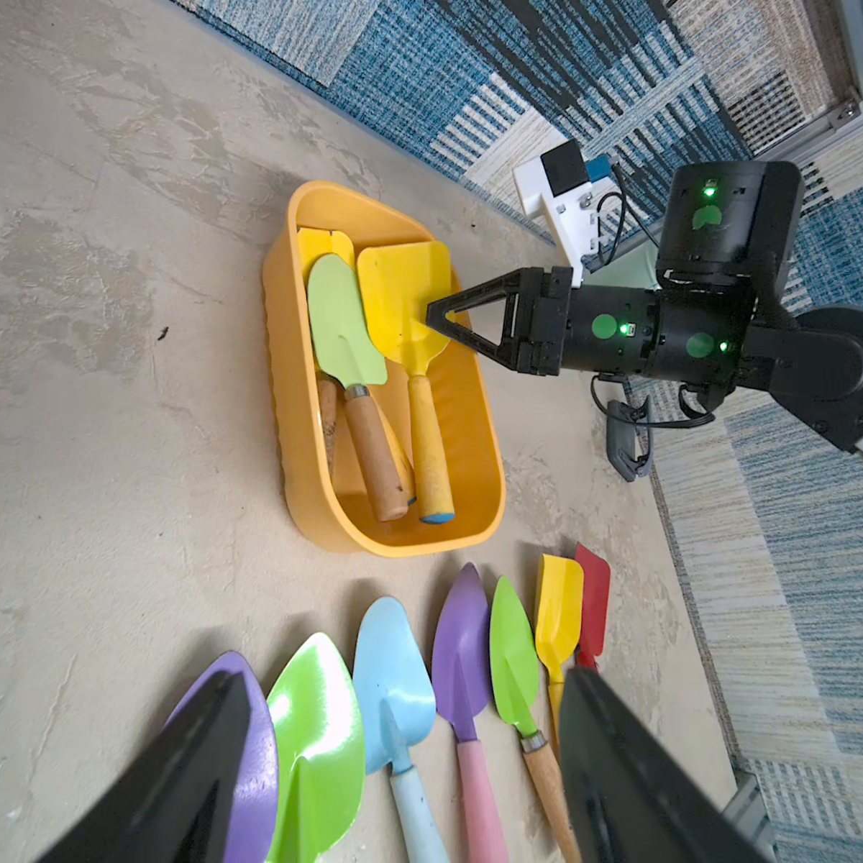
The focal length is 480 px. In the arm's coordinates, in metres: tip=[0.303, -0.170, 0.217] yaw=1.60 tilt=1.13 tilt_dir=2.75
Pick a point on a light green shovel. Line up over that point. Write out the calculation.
Light green shovel: pixel (341, 322)
Going straight down, the gripper lands at: (129, 700)
Offset right in the picture ≈ 0.070 m
Offset up in the picture ≈ 0.219 m
Picture right, in the arm's axes = (cos(yaw), sin(yaw)) = (cos(1.60), sin(1.60)) = (-0.029, 1.000)
Picture up, in the arm's axes = (-sin(yaw), cos(yaw)) = (-1.000, -0.029)
Move = offset right * picture right + offset up * picture up = 0.070 * (-0.029, 1.000) + 0.219 * (-1.000, -0.029) = (-0.221, 0.064) m
New position = tip + move = (0.303, -0.170) + (-0.221, 0.064) = (0.082, -0.106) m
Length of the move = sqrt((-0.221)^2 + 0.064^2) = 0.230 m
Lined up before moving (within 0.02 m)? 0.230 >= 0.02, so no
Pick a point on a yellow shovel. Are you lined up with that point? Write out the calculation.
Yellow shovel: pixel (403, 298)
Going straight down, the gripper lands at: (129, 700)
Offset right in the picture ≈ 0.111 m
Offset up in the picture ≈ 0.251 m
Picture right, in the arm's axes = (cos(yaw), sin(yaw)) = (cos(1.60), sin(1.60)) = (-0.029, 1.000)
Picture up, in the arm's axes = (-sin(yaw), cos(yaw)) = (-1.000, -0.029)
Move = offset right * picture right + offset up * picture up = 0.111 * (-0.029, 1.000) + 0.251 * (-1.000, -0.029) = (-0.254, 0.104) m
New position = tip + move = (0.303, -0.170) + (-0.254, 0.104) = (0.049, -0.066) m
Length of the move = sqrt((-0.254)^2 + 0.104^2) = 0.274 m
Lined up (within 0.02 m)? 0.274 >= 0.02, so no
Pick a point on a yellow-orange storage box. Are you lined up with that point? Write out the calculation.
Yellow-orange storage box: pixel (292, 462)
Going straight down, the gripper lands at: (129, 700)
Offset right in the picture ≈ 0.055 m
Offset up in the picture ≈ 0.120 m
Picture right, in the arm's axes = (cos(yaw), sin(yaw)) = (cos(1.60), sin(1.60)) = (-0.029, 1.000)
Picture up, in the arm's axes = (-sin(yaw), cos(yaw)) = (-1.000, -0.029)
Move = offset right * picture right + offset up * picture up = 0.055 * (-0.029, 1.000) + 0.120 * (-1.000, -0.029) = (-0.122, 0.052) m
New position = tip + move = (0.303, -0.170) + (-0.122, 0.052) = (0.181, -0.118) m
Length of the move = sqrt((-0.122)^2 + 0.052^2) = 0.133 m
Lined up (within 0.02 m)? 0.133 >= 0.02, so no
